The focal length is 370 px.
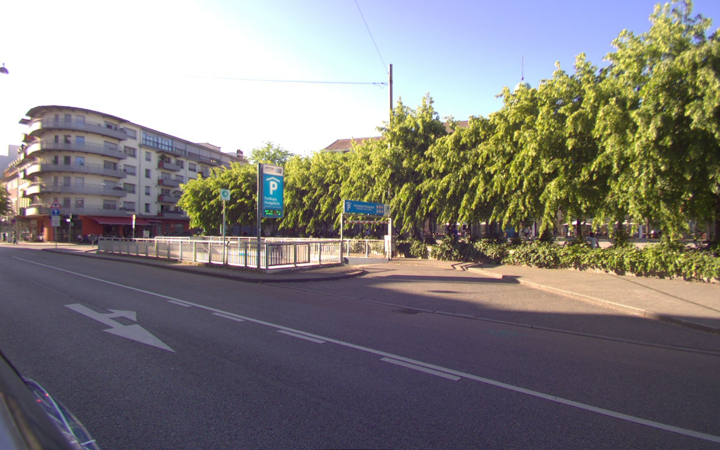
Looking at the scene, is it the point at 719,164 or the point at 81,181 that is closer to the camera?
the point at 719,164

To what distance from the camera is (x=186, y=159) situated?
7012 cm

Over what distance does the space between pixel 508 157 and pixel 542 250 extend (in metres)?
3.80

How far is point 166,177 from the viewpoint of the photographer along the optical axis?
66.6m

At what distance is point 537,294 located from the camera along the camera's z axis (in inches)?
369

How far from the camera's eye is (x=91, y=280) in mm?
11970

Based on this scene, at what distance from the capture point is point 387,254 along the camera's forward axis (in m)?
19.5

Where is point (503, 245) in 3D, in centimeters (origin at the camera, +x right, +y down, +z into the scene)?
(671, 95, 1689)

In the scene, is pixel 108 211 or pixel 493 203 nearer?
pixel 493 203

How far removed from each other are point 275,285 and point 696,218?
12628 mm

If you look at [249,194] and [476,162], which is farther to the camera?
[249,194]

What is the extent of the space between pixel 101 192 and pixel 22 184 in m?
25.5

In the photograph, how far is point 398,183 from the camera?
1961cm

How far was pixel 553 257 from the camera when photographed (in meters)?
13.9

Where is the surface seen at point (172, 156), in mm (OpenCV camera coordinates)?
(-32267, -11636, 66359)

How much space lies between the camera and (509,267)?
586 inches

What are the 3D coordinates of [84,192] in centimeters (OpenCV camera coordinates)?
(-3709, -421, 5147)

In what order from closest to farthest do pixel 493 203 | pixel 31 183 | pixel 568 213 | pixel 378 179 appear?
pixel 568 213
pixel 493 203
pixel 378 179
pixel 31 183

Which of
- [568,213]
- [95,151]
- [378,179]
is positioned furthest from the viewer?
[95,151]

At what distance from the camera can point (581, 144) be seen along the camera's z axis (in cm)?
1251

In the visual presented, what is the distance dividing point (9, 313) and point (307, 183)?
864 inches

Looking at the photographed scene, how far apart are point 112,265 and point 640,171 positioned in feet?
70.9

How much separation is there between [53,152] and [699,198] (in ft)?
215
